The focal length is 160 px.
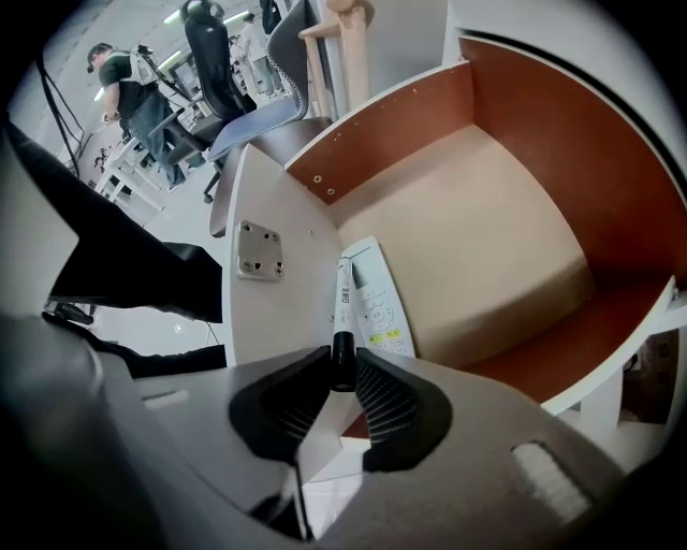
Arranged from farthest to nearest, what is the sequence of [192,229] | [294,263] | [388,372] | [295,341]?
[192,229] > [294,263] > [295,341] > [388,372]

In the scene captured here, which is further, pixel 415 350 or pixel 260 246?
pixel 415 350

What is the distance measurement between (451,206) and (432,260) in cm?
6.8

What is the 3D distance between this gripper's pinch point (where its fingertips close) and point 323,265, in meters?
0.081

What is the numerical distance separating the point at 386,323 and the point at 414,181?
0.589 ft

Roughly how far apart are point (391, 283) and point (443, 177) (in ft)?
0.483

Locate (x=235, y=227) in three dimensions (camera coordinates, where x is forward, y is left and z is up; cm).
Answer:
(9.2, 6.9, 2.7)

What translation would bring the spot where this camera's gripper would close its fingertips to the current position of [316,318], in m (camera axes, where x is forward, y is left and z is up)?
(0.022, 0.014, 0.013)

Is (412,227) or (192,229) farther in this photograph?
(192,229)

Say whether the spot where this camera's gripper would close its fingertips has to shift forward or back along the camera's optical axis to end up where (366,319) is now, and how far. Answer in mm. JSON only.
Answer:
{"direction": "forward", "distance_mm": 63}

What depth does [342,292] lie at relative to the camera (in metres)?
0.148

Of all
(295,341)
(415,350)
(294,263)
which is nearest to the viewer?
(295,341)

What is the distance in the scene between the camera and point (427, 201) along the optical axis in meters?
0.174

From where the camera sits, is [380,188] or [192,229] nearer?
[380,188]

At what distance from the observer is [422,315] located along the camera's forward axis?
0.522 feet

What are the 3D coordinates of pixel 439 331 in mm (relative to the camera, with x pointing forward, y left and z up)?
(147, -100, -64)

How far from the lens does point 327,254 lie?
0.180 metres

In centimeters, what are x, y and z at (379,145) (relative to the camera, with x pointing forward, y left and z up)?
(17.5, -4.7, 15.8)

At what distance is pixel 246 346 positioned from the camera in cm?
7.2

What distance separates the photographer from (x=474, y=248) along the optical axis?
0.141 metres

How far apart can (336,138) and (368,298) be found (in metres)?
0.187

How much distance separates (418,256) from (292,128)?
48.8 centimetres

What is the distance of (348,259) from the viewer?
0.190 meters

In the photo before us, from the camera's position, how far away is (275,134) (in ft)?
1.200

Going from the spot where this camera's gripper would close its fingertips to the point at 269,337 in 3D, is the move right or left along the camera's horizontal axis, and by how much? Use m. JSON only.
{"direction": "left", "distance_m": 0.035}

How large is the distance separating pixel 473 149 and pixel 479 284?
17.2 cm

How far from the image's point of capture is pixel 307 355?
0.308 ft
